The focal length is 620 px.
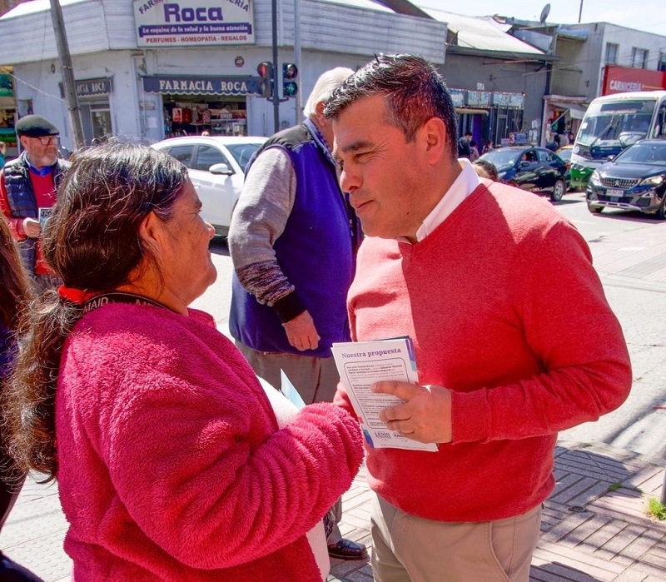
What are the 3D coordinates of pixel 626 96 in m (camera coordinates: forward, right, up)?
(19.45, 9.23, 6.12)

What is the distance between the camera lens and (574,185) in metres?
18.4

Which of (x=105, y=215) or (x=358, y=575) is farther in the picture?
(x=358, y=575)

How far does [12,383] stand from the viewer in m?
1.41

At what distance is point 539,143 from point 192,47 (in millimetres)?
17826

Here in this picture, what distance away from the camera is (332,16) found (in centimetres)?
1994

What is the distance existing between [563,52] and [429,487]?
34818mm

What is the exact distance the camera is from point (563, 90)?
31.4 m

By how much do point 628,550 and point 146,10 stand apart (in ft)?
68.2

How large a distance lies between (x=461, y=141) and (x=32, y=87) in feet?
54.9

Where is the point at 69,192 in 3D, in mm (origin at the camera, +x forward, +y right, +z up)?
(1279, -545, 203)

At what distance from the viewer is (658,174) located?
13.5 meters

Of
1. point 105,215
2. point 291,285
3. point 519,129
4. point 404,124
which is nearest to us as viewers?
point 105,215

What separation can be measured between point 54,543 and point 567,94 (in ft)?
110

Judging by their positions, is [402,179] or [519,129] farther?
[519,129]

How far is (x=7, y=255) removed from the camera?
6.46 ft

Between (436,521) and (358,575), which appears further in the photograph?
(358,575)

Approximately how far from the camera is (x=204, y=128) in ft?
70.5

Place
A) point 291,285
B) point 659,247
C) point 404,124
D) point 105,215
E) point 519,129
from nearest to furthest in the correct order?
point 105,215 → point 404,124 → point 291,285 → point 659,247 → point 519,129

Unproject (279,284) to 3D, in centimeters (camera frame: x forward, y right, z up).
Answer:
(253, -22, 3)

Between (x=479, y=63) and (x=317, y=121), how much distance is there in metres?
26.0

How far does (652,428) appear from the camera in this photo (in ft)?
14.2

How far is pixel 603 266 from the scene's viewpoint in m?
8.98
